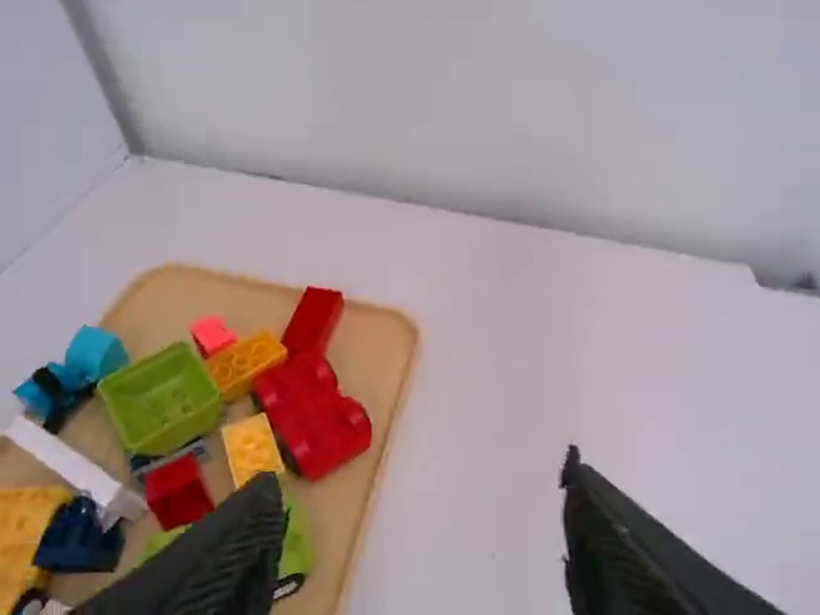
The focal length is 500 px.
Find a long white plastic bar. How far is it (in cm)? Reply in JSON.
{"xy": [63, 461], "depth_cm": 31.1}
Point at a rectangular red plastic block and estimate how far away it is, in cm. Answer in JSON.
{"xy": [315, 320], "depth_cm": 41.7}
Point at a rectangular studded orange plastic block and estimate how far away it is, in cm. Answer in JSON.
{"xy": [245, 367], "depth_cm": 38.3}
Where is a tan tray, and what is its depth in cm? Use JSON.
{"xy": [379, 352], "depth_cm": 42.4}
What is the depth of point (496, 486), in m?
0.357
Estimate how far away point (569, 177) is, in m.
0.520
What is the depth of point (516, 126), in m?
0.494
